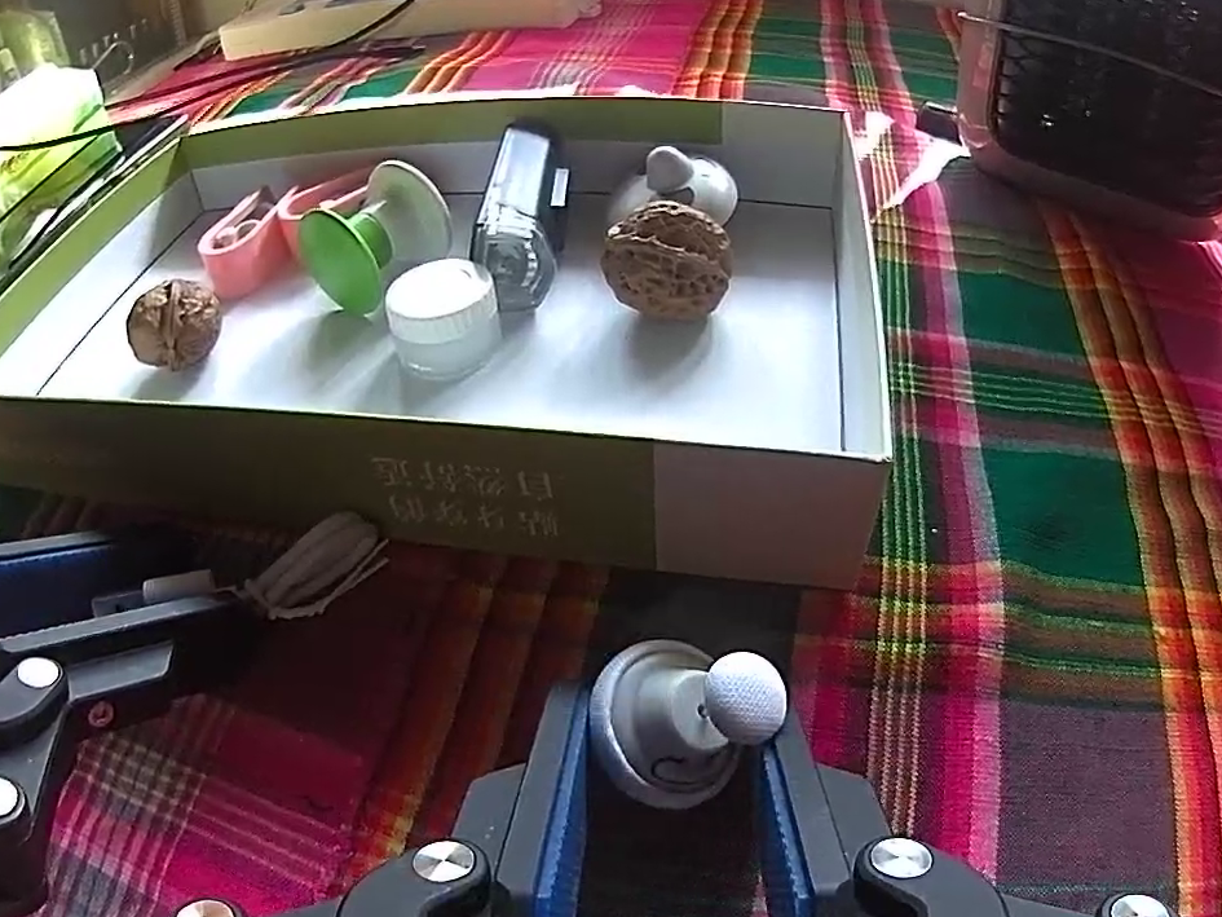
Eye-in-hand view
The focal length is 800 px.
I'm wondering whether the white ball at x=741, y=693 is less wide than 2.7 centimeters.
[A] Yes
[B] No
[A]
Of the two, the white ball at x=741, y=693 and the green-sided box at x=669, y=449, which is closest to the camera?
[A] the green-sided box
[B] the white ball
[B]
